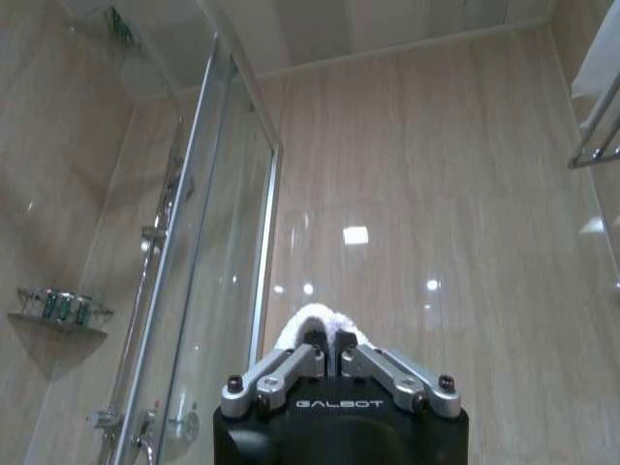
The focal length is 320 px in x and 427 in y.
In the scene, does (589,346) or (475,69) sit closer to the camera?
(589,346)

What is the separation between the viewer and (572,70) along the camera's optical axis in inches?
41.89

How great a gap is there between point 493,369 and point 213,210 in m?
0.842

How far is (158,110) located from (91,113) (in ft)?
0.930

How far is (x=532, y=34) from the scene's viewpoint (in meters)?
1.194

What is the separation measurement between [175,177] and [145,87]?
1.608ft

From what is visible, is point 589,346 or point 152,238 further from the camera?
point 152,238

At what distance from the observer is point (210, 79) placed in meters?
0.914

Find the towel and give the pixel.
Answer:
(315, 321)

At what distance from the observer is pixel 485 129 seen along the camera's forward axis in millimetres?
1114

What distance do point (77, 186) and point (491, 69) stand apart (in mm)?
1715

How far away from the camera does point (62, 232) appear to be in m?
1.269

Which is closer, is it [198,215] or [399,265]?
[198,215]

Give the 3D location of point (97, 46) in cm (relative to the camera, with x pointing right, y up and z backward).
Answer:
(-97.5, 64.9, -142.0)

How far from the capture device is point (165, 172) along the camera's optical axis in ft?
4.636

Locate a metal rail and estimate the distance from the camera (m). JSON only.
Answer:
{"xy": [597, 153], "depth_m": 0.728}

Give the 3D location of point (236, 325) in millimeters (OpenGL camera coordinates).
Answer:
(-234, -203, -972)

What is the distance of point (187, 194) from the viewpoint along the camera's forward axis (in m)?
0.786

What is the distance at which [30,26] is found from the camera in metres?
1.209
